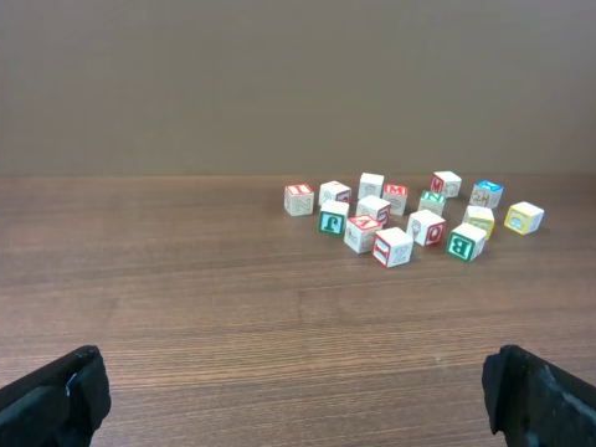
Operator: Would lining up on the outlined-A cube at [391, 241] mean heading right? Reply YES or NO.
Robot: YES
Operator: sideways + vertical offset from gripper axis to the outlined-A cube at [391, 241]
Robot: 0.093 metres right, 0.130 metres down
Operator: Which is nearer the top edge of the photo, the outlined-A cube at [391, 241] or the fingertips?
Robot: the outlined-A cube at [391, 241]
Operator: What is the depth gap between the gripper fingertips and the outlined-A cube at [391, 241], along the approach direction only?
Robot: about 0.300 metres
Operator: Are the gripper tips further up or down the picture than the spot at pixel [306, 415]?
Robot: up
